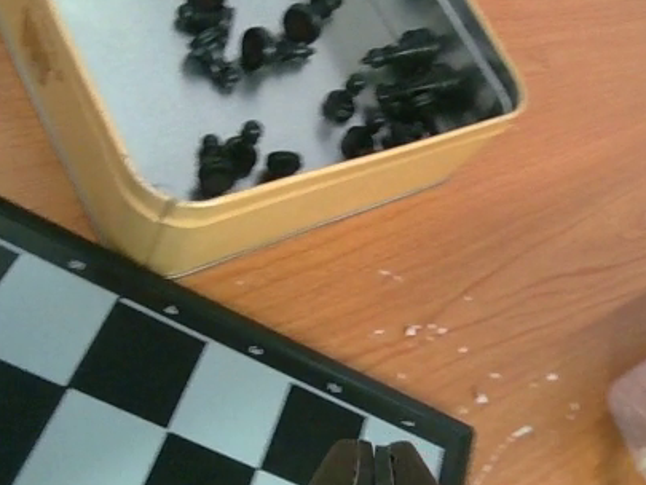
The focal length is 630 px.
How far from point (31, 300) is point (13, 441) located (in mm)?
42

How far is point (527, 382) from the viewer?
0.919 ft

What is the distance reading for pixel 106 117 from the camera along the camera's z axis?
18.7 centimetres

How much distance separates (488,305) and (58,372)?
18.6cm

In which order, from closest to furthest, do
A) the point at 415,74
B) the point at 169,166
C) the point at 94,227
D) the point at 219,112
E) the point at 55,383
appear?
the point at 55,383
the point at 94,227
the point at 169,166
the point at 219,112
the point at 415,74

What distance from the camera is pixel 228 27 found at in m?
0.280

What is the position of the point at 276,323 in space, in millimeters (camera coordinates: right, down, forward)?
(-18, 31, 243)

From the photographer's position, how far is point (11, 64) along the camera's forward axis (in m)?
0.244

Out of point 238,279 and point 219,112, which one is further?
point 219,112

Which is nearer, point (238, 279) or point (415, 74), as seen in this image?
point (238, 279)

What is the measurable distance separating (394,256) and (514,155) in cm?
11.1

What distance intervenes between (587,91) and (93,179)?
0.322m

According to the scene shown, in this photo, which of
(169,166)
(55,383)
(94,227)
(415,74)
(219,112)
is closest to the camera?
(55,383)

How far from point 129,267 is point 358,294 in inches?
3.74

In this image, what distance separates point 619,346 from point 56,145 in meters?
0.279

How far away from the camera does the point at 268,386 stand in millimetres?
214

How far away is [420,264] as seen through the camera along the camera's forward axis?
284 millimetres

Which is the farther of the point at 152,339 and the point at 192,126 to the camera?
the point at 192,126

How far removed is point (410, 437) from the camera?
0.227 metres

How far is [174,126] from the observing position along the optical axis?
0.853 ft

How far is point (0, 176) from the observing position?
0.737ft

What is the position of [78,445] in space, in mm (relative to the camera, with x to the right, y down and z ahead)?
(-71, 59, 184)

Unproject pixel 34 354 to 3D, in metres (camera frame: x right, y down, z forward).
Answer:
(-0.086, 0.033, 0.190)
